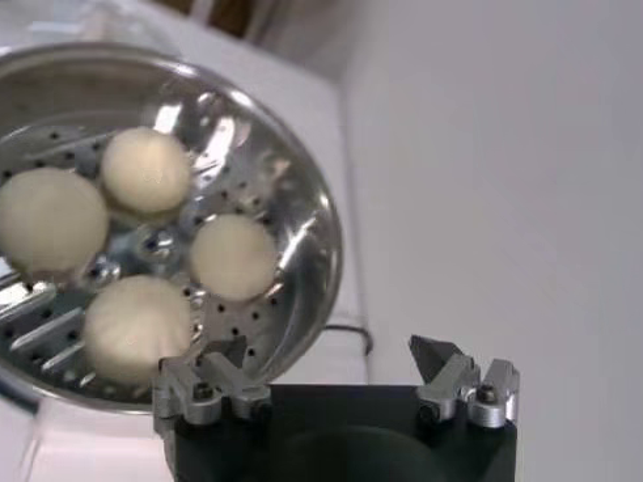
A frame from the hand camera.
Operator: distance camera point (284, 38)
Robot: ~1.382 m
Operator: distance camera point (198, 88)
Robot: ~0.396 m
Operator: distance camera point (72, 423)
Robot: ~0.267 m
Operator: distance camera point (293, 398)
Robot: ~0.161 m
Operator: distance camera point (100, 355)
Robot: ~0.276 m
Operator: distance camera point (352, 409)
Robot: ~0.155 m
